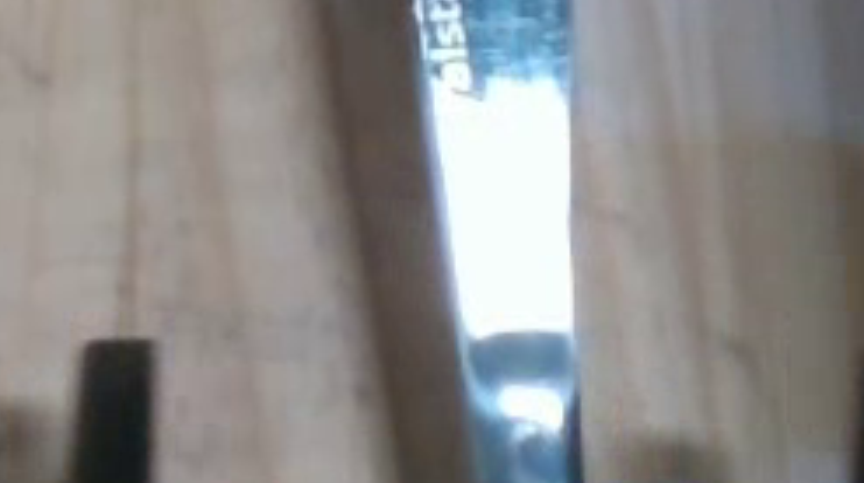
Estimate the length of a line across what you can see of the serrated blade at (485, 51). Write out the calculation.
Physical span ≈ 1.6 cm
Opposite edges: (421, 59), (567, 43)
Apparent span = √((567 − 421)² + (59 − 43)²) = 147 px
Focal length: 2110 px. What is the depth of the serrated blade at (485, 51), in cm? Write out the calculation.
Distance = focal length × physical span ÷ apparent span = 2110 × 1.6 ÷ 147 = 23.0 cm
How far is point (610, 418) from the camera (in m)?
0.219
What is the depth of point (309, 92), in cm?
22.6
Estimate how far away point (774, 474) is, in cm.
22.0
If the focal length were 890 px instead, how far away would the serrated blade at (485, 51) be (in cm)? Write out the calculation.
Distance = focal length × physical span ÷ apparent span = 890 × 1.6 ÷ 147 = 9.7 cm
